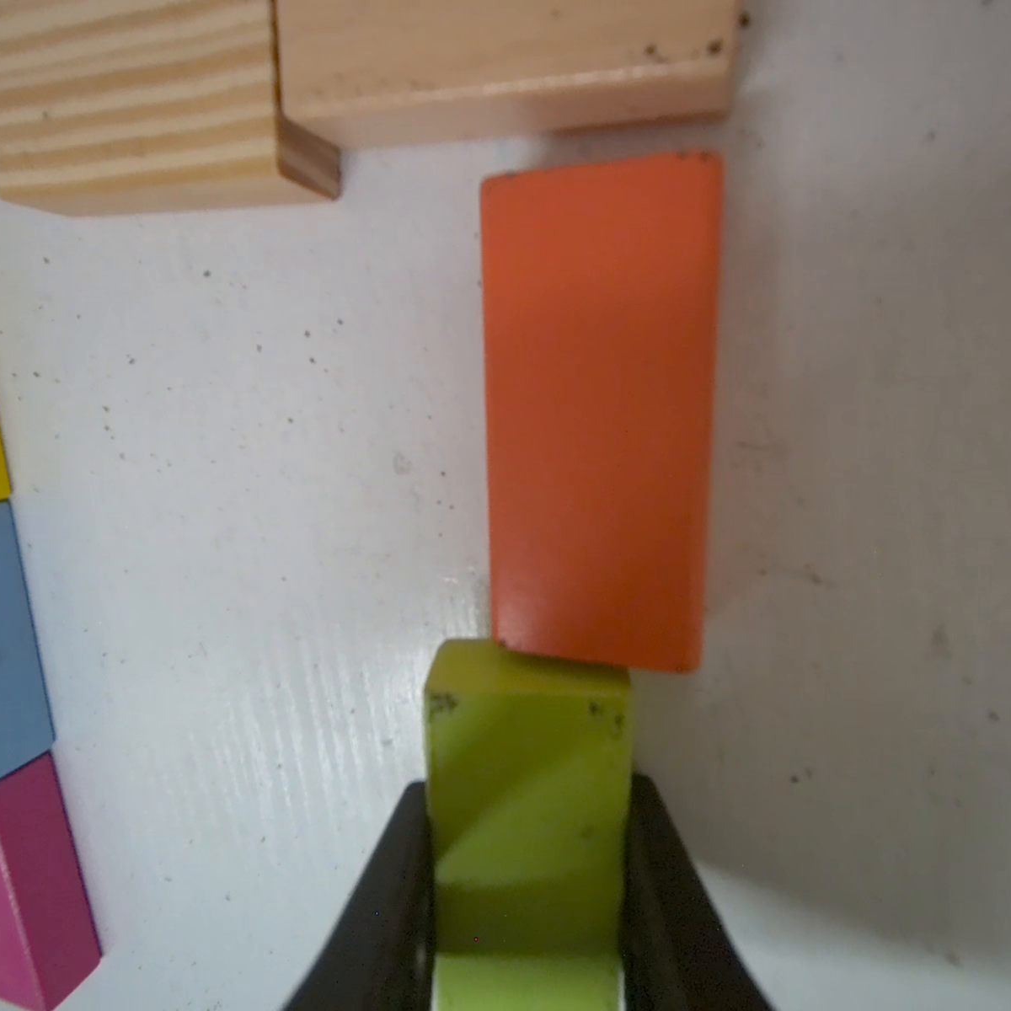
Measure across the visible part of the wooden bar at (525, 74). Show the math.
Actual span ≈ 6.2 cm
Edge pixels: (280, 74), (734, 74)
Span in pixels = 734 - 280 = 454 px
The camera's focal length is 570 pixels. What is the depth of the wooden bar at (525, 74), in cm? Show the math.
Depth = focal length * actual span / span in pixels = 570 * 6.2 / 454 = 7.8 cm
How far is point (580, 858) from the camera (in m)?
0.080
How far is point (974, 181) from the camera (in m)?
0.071
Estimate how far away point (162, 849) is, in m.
0.137
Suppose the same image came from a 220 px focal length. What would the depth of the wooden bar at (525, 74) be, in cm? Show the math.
Depth = focal length * actual span / span in pixels = 220 * 6.2 / 454 = 3.0 cm
